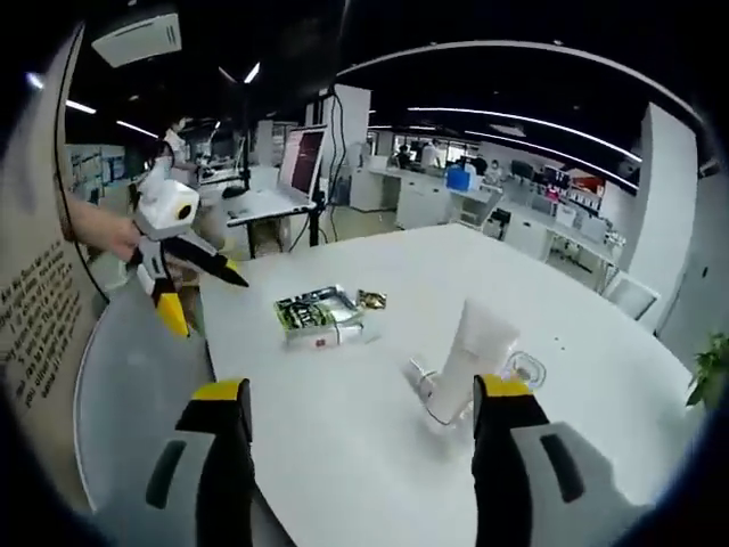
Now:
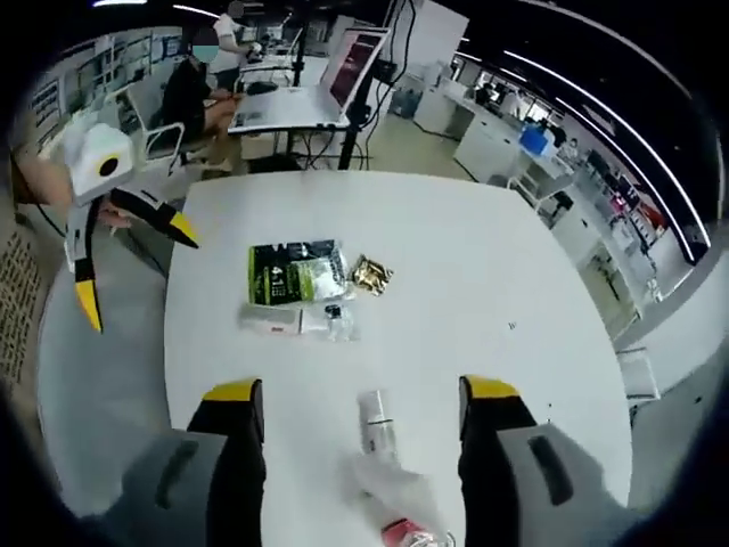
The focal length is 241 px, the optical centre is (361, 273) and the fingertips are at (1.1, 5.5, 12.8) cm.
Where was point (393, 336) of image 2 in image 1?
[406, 329]
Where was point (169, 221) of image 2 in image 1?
[224, 265]
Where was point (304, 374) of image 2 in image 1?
[352, 368]
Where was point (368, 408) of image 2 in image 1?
[414, 375]
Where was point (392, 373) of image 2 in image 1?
[419, 348]
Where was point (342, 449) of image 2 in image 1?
[407, 410]
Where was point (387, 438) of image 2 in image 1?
[437, 386]
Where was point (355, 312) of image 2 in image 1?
[371, 323]
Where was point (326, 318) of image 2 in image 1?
[355, 328]
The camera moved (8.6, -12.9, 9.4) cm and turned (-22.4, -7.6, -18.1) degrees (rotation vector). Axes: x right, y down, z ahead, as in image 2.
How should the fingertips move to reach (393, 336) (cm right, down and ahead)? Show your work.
In image 1: (406, 329)
Lens distortion: small
Corrected for the turn = (406, 329) rotated by (22.4, 7.6, 18.1) degrees = (433, 252)
Parallax in y = 252 - 336 = -84 px
Pixels from centre = 252 - 273 = -21 px
Depth = (focal length × move down - pixels from centre × move ahead) / parallax = (241 × (-12.9) - (-21) × 9.4) / (-84) = (-3108.9 - (-197.4)) / (-84) = -2911.5 / (-84) = 34.7 cm
Right of the camera ≈ 4.7 cm
Down from the camera ≈ 9.4 cm
Offset = (right, down, depth) - fingertips = (4.7, 9.4, 34.7) - (1.1, 5.5, 12.8) = (3.6, 3.9, 21.9) cm
Would closing now pinch that exact spot? no
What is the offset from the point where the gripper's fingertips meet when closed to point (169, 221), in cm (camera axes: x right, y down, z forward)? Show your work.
In image 1: (224, 265)
Lens distortion: too large to triangulate
Depth ≈ 20.0 cm
Right of the camera ≈ -21.5 cm
Down from the camera ≈ -5.8 cm
Offset = (right, down, depth) - fingertips = (-21.5, -5.8, 20.0) - (1.1, 5.5, 12.8) = (-22.6, -11.3, 7.2) cm
Would closing now pinch that exact spot? no
